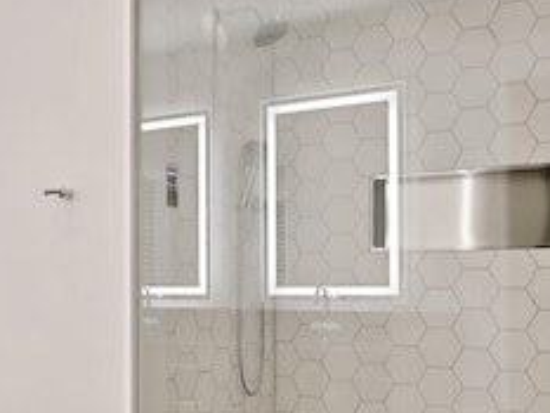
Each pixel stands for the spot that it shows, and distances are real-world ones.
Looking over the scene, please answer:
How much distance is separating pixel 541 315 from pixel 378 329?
1.36ft

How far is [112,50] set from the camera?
235 centimetres

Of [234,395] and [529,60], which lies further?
[234,395]

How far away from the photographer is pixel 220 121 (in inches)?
91.0

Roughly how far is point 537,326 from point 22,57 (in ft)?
5.81

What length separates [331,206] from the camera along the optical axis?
6.96 feet

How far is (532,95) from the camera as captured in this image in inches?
77.6

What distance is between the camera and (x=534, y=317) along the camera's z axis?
2046 millimetres

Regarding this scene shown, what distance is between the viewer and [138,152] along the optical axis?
2.31 m

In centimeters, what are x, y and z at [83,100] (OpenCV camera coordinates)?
(-60, -32, 239)

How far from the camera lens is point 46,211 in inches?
95.2

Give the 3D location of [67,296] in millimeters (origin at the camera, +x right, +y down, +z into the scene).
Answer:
(-657, 284, 2350)

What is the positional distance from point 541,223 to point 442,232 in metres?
0.31

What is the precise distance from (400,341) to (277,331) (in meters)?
0.36

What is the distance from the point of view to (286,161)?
220 centimetres

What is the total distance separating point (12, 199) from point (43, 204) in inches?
5.4

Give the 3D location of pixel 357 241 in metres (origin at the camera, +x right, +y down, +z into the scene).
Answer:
(0.22, 0.10, 2.08)

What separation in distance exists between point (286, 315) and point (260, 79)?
2.24 ft

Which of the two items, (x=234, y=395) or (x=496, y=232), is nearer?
(x=496, y=232)

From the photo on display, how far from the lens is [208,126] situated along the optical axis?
232cm
